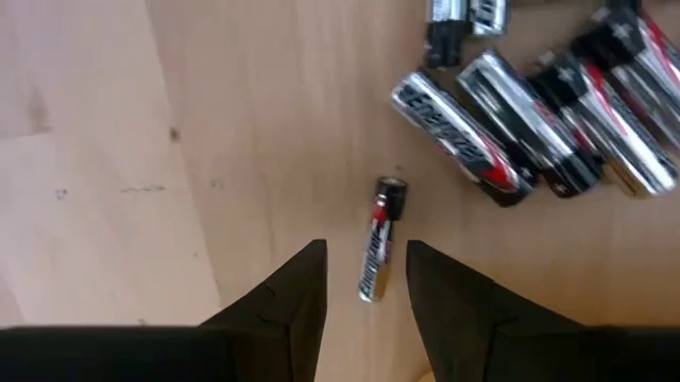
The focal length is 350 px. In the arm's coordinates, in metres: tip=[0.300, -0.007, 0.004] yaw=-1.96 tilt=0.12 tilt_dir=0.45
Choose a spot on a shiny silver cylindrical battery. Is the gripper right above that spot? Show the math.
Shiny silver cylindrical battery: pixel (570, 84)
Where the gripper would land: (374, 240)
Error right in the picture ≈ 0.050 m
Error up in the picture ≈ 0.051 m
Picture right, in the arm's axes = (cos(yaw), sin(yaw)) = (cos(-1.96), sin(-1.96)) = (-0.379, -0.925)
Picture up, in the arm's axes = (-sin(yaw), cos(yaw)) = (0.925, -0.379)
Move = error right × picture right + error up × picture up = 0.050 × (-0.379, -0.925) + 0.051 × (0.925, -0.379) = (0.028, -0.066) m
Goal = tip + move = (0.300, -0.007) + (0.028, -0.066) = (0.328, -0.073) m
Distance to move = √(0.028² + (-0.066)²) = 0.072 m
Lined up (within 0.02 m)? 0.072 ≥ 0.02, so no
